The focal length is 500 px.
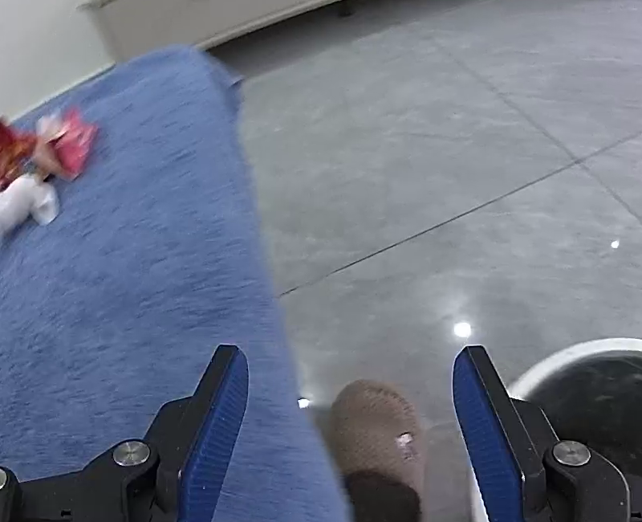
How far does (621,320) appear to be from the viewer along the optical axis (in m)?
0.64

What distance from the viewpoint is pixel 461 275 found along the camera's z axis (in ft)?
2.54

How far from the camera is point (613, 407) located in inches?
16.22

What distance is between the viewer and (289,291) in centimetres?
84.4

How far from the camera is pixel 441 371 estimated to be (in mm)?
680

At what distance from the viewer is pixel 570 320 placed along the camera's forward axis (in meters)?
0.67

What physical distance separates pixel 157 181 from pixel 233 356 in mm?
242

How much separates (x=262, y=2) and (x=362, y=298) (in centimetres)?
98.0

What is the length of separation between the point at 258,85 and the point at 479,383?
1.35 meters

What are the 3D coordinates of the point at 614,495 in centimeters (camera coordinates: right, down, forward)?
(4.6, 3.8, 6.2)

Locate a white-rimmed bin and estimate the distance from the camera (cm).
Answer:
(636,406), 39.8 cm

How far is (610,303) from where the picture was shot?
0.67m

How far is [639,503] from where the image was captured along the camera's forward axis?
6.4cm

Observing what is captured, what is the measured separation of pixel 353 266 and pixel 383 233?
0.08m

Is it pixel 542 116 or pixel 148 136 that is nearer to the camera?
pixel 148 136

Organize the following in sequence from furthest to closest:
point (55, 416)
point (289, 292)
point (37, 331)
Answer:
point (289, 292) > point (37, 331) > point (55, 416)

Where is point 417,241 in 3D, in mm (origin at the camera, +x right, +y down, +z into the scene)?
(166, -33, 844)

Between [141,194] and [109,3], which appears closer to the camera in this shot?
[141,194]
